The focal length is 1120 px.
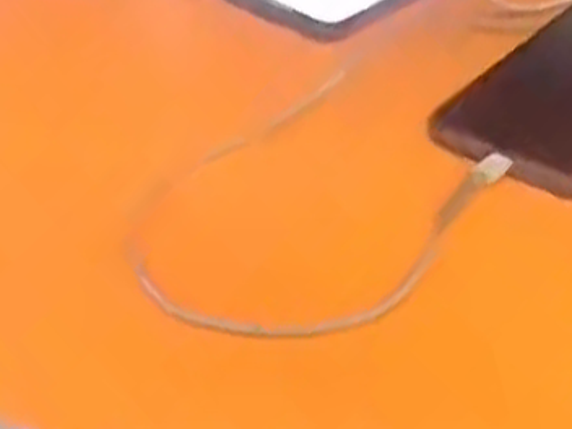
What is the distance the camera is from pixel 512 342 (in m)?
0.479

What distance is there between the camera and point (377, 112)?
606 mm

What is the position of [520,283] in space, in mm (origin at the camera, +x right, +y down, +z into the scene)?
(99, 29, 473)

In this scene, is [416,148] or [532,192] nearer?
[532,192]

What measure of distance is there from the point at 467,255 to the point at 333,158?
0.488ft

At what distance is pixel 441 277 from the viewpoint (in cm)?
48.0

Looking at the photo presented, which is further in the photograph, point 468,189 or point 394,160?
point 394,160

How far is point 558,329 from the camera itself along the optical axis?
0.470 metres

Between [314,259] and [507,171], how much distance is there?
0.189 m

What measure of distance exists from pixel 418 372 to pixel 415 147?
0.155 meters

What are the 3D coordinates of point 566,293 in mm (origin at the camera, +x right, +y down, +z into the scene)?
(116, 33, 466)

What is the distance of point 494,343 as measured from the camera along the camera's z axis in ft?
1.576

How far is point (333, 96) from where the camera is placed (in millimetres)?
601

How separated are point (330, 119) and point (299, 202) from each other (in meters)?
0.053

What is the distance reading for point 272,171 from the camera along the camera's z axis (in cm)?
62.1

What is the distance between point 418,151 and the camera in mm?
615

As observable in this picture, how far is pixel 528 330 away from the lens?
18.73 inches

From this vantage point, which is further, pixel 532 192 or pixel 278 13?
pixel 278 13

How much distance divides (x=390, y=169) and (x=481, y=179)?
0.162 metres

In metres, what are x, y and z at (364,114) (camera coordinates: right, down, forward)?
(0.043, -0.054, 0.608)
